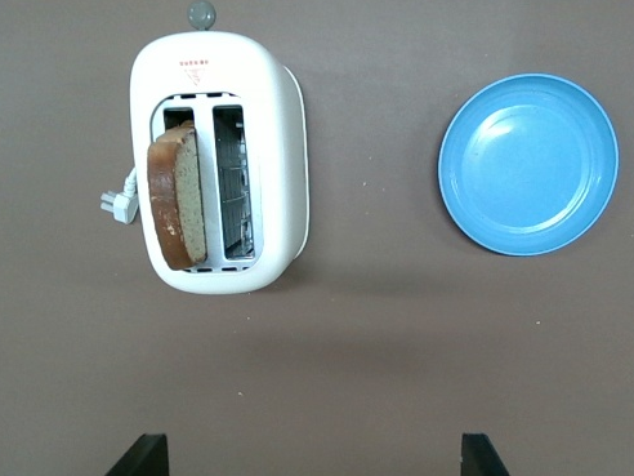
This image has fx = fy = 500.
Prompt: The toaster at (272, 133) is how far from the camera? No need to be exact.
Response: ~423 mm

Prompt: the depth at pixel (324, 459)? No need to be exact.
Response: ~637 mm

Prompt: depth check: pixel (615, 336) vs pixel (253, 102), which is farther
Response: Pixel (615, 336)

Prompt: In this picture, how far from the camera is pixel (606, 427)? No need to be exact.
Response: ~600 mm

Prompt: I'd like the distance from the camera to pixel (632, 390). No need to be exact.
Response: ~590 mm

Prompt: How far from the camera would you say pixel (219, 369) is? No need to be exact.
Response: ~629 mm

